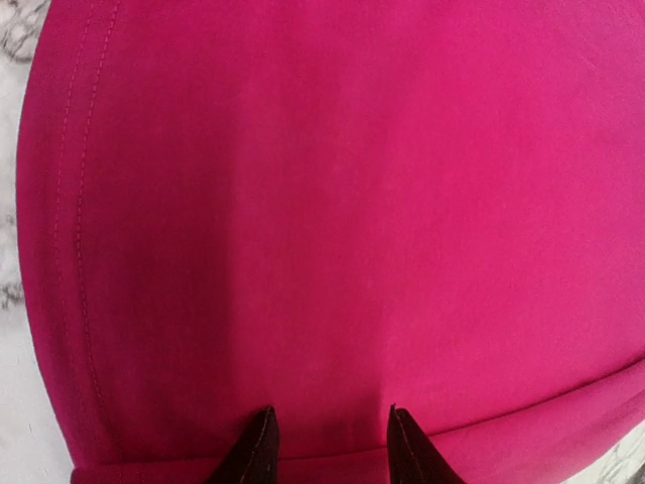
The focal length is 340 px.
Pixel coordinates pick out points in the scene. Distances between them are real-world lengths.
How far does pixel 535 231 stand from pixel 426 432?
0.085m

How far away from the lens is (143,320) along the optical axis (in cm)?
7.9

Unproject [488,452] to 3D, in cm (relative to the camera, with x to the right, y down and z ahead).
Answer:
(7.1, 9.1, 12.2)

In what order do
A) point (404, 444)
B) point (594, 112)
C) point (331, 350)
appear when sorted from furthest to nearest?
point (594, 112), point (331, 350), point (404, 444)

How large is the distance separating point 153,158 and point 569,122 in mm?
154

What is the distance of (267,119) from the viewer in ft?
0.265

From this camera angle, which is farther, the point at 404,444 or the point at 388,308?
the point at 388,308

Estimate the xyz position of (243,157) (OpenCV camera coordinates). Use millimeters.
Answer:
(-21, -23, 81)

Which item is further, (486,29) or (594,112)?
(594,112)

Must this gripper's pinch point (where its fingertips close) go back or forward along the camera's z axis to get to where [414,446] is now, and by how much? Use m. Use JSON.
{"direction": "back", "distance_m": 0.024}

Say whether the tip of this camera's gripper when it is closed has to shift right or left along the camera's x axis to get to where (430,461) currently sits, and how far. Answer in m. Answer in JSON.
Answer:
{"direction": "right", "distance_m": 0.021}

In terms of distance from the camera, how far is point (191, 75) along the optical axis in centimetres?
7.4

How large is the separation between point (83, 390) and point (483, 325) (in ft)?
0.433

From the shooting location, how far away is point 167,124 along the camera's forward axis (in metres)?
0.074

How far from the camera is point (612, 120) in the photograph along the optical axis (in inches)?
4.84

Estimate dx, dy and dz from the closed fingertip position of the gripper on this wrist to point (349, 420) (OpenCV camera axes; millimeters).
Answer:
(6, 2, 7)

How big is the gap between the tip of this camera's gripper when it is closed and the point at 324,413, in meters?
0.005

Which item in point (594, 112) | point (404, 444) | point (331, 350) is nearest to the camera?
point (404, 444)

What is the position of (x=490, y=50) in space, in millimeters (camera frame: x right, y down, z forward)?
(57, -70, 97)

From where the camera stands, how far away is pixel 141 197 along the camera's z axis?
75 millimetres

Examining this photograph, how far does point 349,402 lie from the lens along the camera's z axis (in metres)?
0.099

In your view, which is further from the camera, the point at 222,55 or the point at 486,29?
the point at 486,29

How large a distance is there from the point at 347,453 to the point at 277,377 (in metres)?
0.041

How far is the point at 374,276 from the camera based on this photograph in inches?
3.74

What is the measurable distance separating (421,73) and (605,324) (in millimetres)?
165

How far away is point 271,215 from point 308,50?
0.046 m

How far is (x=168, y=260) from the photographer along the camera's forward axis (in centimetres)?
7.9
